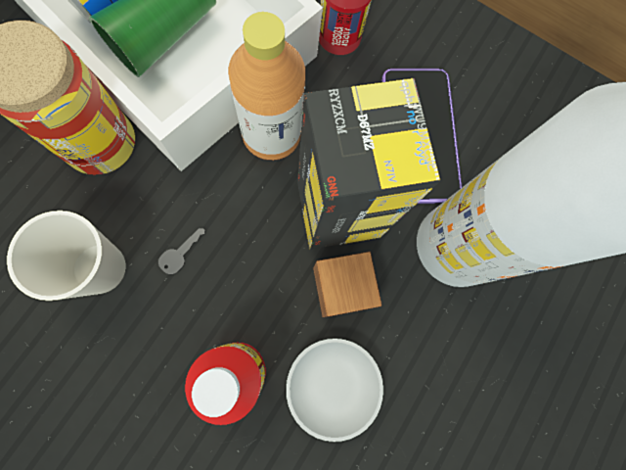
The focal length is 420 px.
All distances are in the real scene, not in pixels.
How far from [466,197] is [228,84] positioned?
0.752 feet

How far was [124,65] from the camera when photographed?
0.455 metres

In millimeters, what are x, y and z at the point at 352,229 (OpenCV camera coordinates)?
(35, -5, 369)

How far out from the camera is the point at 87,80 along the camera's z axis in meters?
0.334

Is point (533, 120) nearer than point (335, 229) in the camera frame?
No

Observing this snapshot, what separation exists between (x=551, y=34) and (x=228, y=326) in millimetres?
732

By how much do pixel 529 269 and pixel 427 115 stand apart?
226mm

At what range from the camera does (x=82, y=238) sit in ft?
1.291

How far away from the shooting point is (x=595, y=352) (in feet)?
1.404

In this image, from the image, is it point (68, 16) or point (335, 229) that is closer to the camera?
point (335, 229)

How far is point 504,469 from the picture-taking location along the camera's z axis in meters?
0.399

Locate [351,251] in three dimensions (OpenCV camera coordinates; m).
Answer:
(0.040, 0.016, 0.434)

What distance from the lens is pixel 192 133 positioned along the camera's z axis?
400 mm

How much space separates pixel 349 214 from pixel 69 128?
0.236 meters

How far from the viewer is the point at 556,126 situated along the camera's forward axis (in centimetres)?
21.9

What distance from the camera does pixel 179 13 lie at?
0.422 m

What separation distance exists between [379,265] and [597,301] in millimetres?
232

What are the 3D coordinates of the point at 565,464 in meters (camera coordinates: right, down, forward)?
(0.242, 0.220, 0.404)

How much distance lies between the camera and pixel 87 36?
1.518ft

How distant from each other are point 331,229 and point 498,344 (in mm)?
218
